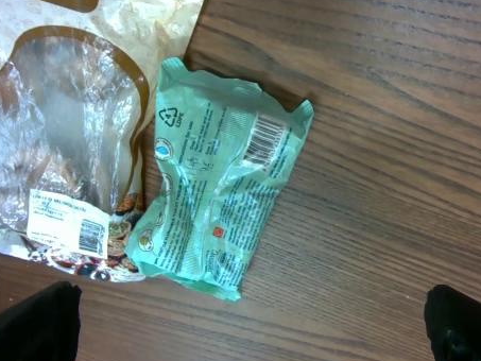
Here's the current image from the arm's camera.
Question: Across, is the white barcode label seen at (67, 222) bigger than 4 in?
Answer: No.

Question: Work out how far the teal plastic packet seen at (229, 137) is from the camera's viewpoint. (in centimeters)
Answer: 16.9 cm.

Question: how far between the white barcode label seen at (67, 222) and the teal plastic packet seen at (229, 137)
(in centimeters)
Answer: 11.9 cm.

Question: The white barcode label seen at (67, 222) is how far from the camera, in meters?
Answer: 0.208 m.

